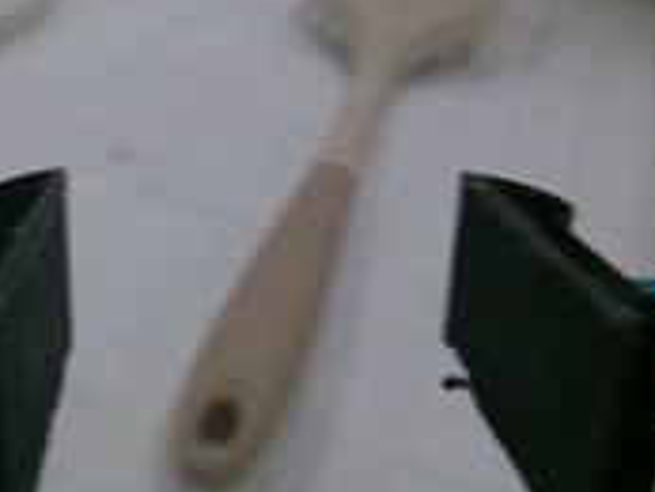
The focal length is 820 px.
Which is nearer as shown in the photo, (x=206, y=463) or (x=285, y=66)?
(x=206, y=463)

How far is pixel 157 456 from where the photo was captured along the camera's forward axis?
179mm

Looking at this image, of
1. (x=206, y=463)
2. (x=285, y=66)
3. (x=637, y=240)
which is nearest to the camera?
(x=206, y=463)

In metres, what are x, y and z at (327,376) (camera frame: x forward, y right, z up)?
(0.206, -0.001, -0.032)

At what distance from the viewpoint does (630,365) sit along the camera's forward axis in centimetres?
8.0

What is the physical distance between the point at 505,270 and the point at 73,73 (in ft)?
0.786

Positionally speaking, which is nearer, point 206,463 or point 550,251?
point 550,251

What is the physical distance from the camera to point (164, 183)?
254 mm

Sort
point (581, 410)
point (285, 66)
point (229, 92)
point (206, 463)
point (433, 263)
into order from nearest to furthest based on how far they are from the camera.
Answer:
point (581, 410), point (206, 463), point (433, 263), point (229, 92), point (285, 66)

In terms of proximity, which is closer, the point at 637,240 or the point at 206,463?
the point at 206,463

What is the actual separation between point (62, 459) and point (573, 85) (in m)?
0.256

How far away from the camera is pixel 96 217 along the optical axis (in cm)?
23.6

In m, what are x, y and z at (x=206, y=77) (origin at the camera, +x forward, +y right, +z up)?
(0.310, -0.047, 0.065)

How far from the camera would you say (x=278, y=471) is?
183 mm

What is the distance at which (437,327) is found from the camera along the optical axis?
226mm

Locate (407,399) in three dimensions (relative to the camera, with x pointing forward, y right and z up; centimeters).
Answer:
(20.5, 1.8, -3.6)

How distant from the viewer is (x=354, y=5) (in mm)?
337

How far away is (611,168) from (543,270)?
223mm

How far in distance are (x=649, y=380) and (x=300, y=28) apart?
11.67 inches

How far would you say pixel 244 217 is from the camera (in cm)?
24.7

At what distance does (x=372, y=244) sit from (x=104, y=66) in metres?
0.134

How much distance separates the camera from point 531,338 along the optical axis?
0.095m
